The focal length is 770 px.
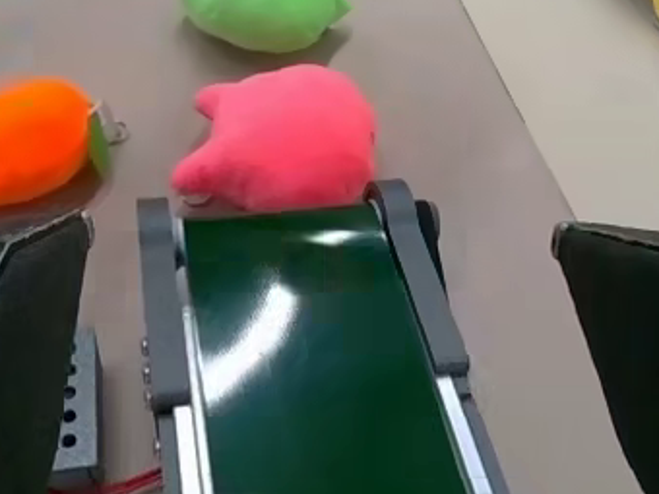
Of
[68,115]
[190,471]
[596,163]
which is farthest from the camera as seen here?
[596,163]

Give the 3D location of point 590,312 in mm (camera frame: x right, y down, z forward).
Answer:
(33, 8, 101)

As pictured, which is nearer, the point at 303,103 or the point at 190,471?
the point at 190,471

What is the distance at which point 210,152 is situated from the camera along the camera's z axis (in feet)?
1.18

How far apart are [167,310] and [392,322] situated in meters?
0.08

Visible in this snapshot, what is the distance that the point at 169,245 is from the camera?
0.29m

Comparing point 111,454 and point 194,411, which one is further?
point 111,454

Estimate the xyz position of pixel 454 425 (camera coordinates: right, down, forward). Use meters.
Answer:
(0.040, 0.058, 0.261)

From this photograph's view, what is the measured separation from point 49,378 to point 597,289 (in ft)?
0.21

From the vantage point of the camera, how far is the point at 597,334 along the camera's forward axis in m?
0.10

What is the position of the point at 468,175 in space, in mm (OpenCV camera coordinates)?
(75, -40, 426)

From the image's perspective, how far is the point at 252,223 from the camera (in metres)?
0.31

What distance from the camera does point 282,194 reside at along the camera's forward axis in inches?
13.97

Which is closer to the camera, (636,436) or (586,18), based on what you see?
(636,436)

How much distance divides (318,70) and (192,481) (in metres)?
0.23

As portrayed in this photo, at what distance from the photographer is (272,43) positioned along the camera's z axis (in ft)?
1.42

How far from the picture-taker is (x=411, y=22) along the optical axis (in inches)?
20.17

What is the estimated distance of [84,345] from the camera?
0.30m

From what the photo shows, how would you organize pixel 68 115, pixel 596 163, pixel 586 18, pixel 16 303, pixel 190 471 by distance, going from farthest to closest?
pixel 586 18, pixel 596 163, pixel 68 115, pixel 190 471, pixel 16 303

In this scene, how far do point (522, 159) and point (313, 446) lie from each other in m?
0.25

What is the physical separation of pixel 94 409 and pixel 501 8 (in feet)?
1.30

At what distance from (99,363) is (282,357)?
0.306ft

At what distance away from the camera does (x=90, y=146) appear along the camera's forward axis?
0.36 meters
